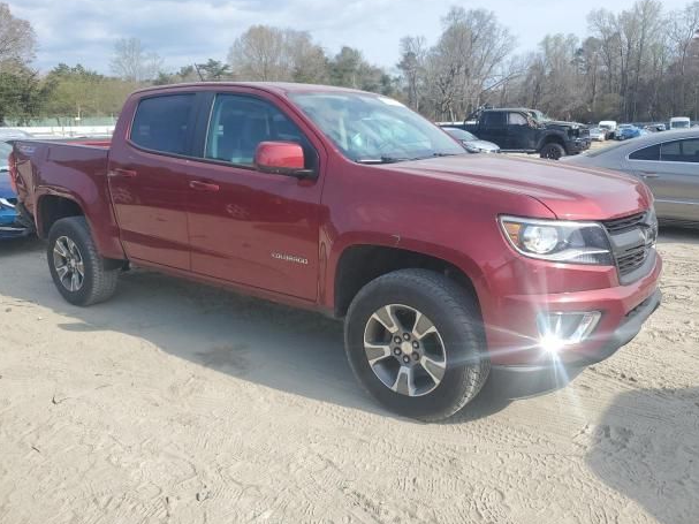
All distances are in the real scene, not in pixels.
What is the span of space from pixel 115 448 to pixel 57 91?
174ft

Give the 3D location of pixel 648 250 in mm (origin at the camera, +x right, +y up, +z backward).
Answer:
(1722, 66, -3590)

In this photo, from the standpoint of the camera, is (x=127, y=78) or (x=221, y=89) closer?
(x=221, y=89)

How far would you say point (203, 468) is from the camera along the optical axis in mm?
2992

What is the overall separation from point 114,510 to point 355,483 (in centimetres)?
106

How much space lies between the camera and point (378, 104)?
14.8 ft

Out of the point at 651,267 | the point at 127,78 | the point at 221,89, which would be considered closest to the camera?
the point at 651,267

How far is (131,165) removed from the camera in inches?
185

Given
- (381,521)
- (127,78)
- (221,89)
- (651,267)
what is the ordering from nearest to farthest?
(381,521)
(651,267)
(221,89)
(127,78)

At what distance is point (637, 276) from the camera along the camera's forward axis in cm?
328

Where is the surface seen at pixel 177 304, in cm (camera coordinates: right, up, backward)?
(-154, -38, -557)

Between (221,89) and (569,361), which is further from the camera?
(221,89)

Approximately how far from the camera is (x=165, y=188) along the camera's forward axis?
4.43 meters

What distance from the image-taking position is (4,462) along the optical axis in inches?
120

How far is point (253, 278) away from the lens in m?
4.03

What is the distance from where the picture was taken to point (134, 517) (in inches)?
104

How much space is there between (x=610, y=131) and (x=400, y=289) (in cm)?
5883

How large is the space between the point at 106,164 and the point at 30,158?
1.35m

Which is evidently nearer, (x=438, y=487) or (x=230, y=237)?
(x=438, y=487)

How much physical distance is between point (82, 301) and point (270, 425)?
2826 mm

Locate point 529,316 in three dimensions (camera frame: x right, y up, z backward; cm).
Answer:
(85, -26, -294)

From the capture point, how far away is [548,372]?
3.03 m

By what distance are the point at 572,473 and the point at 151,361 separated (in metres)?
2.79
